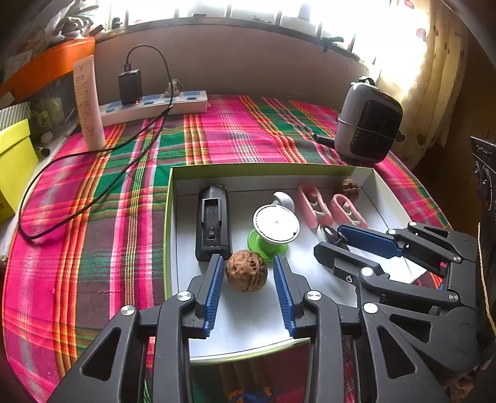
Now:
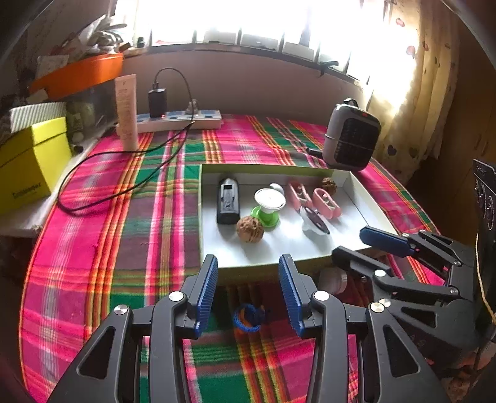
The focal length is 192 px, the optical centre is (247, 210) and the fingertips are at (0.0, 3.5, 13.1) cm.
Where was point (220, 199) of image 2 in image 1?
[201, 224]
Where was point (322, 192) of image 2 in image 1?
[342, 199]
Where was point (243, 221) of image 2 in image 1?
[236, 261]
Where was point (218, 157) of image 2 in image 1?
[201, 151]
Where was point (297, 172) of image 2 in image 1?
[308, 172]
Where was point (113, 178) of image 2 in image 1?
[72, 191]
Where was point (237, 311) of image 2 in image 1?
[235, 397]
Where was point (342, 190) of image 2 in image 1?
[363, 193]
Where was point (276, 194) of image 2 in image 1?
[285, 214]
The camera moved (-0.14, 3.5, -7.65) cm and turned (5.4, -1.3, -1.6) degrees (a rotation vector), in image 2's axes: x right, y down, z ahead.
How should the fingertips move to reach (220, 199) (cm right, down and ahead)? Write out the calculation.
Same point in image 1: (201, 224)
Lens distortion: small
Corrected for the turn = (201, 224) rotated by (-5.4, 1.3, 1.6) degrees = (204, 241)
Shift in y = 241 − 199 = 42 px
Pixels from centre = 241 − 210 = 31 px
Depth = (focal length × move down − pixels from centre × move ahead) / shift = (192 × 3.5 − 31 × (-7.65)) / 42 = (672 − (-237.15)) / 42 = 909.15 / 42 = 21.6 cm
Right of the camera = (x − centre x) × depth / focal length = (220 − 247) × 21.6 / 192 = -3.0 cm
Down from the camera = (y − centre y) × depth / focal length = (199 − 210) × 21.6 / 192 = -1.2 cm
Offset = (right, down, depth) − fingertips = (-3.0, -1.2, 21.6) − (0.0, 3.5, 13.1) = (-3.0, -4.7, 8.5) cm
Between the fingers? no
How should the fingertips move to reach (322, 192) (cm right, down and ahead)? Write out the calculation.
Same point in image 1: (342, 199)
Lens distortion: small
Corrected for the turn = (342, 199) rotated by (-5.4, 1.3, 1.6) degrees = (347, 220)
Shift in y = 220 − 192 = 28 px
Pixels from centre = 220 − 210 = 10 px
Depth = (focal length × move down − pixels from centre × move ahead) / shift = (192 × 3.5 − 10 × (-7.65)) / 28 = (672 − (-76.5)) / 28 = 748.5 / 28 = 26.7 cm
Right of the camera ≈ 11.0 cm
Down from the camera ≈ -2.8 cm
Offset = (right, down, depth) − fingertips = (11.0, -2.8, 26.7) − (0.0, 3.5, 13.1) = (11.0, -6.3, 13.6) cm
Between the fingers? no
